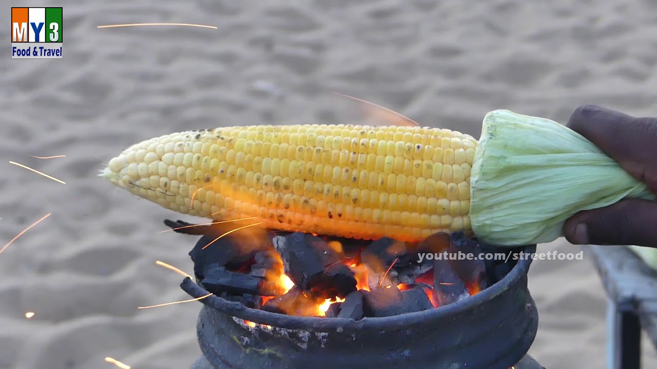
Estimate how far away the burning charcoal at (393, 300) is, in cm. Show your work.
Opposite edges: (364, 305), (429, 299)
True size ≈ 2.9 cm
Apparent size = √((429 − 364)² + (305 − 299)²) = 65 px
Focal length ≈ 2600 px
Depth = focal length × true size ÷ apparent size = 2600 × 2.9 ÷ 65 = 116.0 cm
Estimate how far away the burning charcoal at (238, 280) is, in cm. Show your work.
Opposite edges: (203, 276), (275, 294)
True size ≈ 3.4 cm
Apparent size = √((275 − 203)² + (294 − 276)²) = 74 px
Depth = focal length × true size ÷ apparent size = 2600 × 3.4 ÷ 74 = 119.5 cm
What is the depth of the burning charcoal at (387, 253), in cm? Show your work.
Opposite edges: (361, 252), (406, 252)
True size ≈ 2.1 cm
Apparent size = 406 − 361 = 45 px
Depth = focal length × true size ÷ apparent size = 2600 × 2.1 ÷ 45 = 121.3 cm
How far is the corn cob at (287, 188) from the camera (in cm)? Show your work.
Opposite edges: (101, 174), (469, 186)
True size ≈ 17.4 cm
Apparent size = √((469 − 101)² + (186 − 174)²) = 368 px
Depth = focal length × true size ÷ apparent size = 2600 × 17.4 ÷ 368 = 122.9 cm
